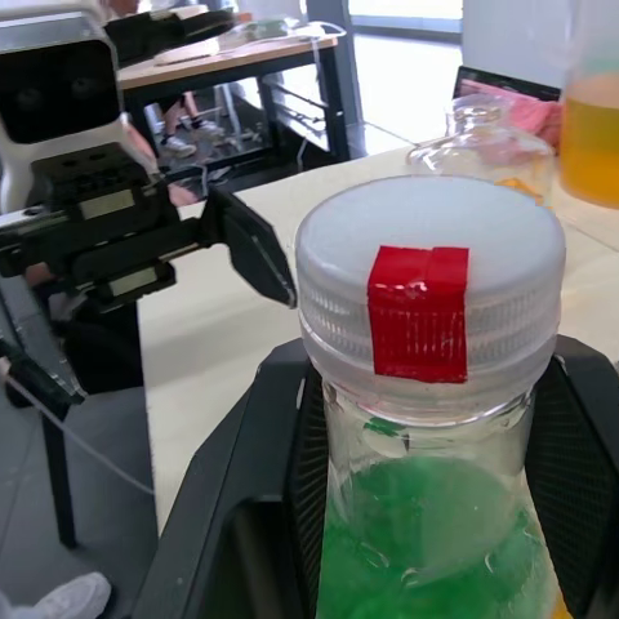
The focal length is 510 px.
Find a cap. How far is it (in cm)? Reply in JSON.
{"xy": [431, 285], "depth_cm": 5.8}
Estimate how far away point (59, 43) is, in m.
0.156
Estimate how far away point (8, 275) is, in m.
0.167
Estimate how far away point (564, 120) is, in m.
0.518
